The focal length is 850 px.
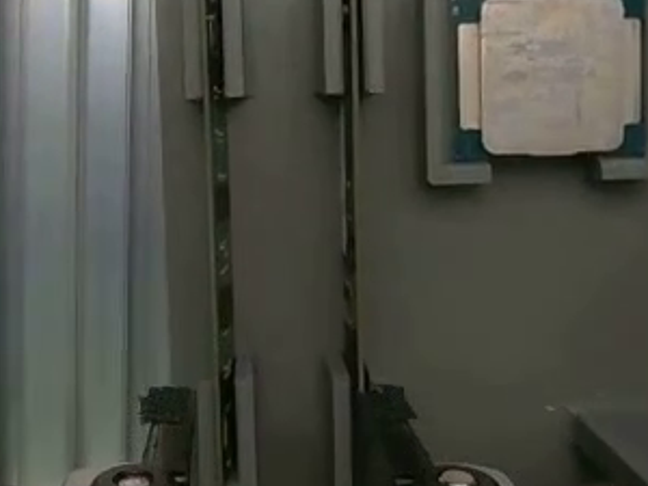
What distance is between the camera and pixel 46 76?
0.240 m

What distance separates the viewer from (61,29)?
238 millimetres

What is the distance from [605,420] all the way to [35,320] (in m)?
0.168

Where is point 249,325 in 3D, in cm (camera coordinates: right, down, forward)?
(-2.2, 2.3, 24.7)

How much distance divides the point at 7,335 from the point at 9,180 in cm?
4.7

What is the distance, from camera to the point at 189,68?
0.214m

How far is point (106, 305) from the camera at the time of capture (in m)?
0.253

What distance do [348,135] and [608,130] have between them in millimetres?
70

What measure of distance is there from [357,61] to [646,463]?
125 mm

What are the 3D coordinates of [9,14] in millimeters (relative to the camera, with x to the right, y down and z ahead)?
(-92, -67, 236)

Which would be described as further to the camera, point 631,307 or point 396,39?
point 631,307

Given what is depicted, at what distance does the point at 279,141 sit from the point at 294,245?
30 mm

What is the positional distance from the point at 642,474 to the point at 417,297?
7.1 centimetres

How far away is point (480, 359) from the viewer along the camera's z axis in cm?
25.7

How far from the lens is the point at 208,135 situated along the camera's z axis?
216 mm

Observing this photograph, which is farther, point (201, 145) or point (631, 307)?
point (631, 307)

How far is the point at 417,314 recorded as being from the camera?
0.828ft

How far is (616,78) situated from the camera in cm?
23.3

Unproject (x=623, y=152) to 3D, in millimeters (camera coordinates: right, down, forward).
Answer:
(81, -25, 240)

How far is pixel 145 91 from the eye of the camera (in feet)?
0.798
